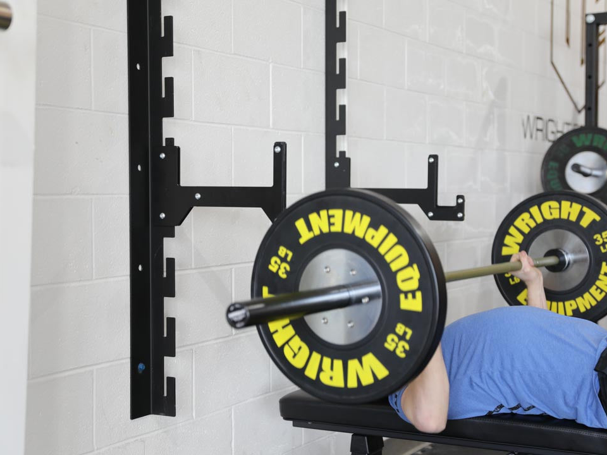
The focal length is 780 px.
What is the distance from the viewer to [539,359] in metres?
1.65

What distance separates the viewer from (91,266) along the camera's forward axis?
1.52 metres

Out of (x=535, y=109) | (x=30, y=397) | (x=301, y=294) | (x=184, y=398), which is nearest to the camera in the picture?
(x=301, y=294)

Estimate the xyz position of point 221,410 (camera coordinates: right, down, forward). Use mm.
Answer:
(-194, 434, 1847)

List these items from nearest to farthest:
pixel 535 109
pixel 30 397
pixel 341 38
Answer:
1. pixel 30 397
2. pixel 341 38
3. pixel 535 109

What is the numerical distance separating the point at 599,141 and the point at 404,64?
3.41 feet

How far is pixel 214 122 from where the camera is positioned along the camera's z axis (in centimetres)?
179

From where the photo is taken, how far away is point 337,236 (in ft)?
3.65

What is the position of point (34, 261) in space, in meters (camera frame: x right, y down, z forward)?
(-0.48, 0.06, 1.40)

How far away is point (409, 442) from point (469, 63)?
1361mm

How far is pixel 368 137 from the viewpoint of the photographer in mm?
2303

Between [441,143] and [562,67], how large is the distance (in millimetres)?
1196

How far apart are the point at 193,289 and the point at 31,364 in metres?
0.44

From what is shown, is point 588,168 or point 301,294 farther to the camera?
point 588,168

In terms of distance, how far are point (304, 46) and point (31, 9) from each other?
3.55 feet

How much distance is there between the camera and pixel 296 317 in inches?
42.1

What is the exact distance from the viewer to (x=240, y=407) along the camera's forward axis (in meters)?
1.91

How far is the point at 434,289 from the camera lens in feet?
3.36

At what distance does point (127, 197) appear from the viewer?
5.20 ft

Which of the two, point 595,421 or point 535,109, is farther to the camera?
point 535,109

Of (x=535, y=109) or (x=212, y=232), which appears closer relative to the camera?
(x=212, y=232)

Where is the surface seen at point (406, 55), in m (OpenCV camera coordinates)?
(0.33, -0.55, 2.49)

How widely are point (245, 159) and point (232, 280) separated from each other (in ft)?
0.96
